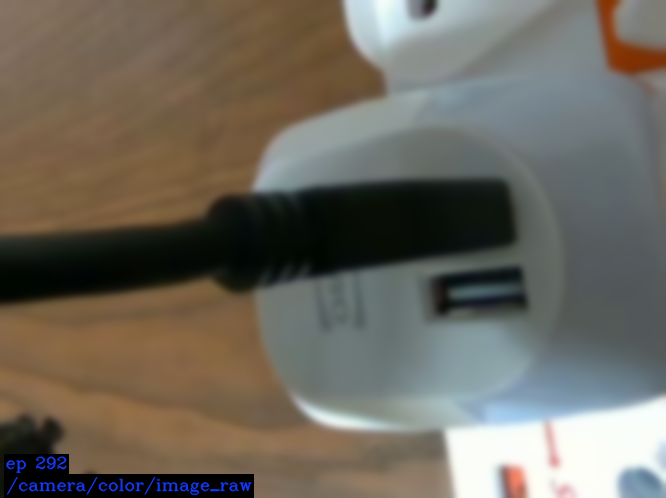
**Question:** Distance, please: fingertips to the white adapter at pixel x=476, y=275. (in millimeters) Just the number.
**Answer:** 32

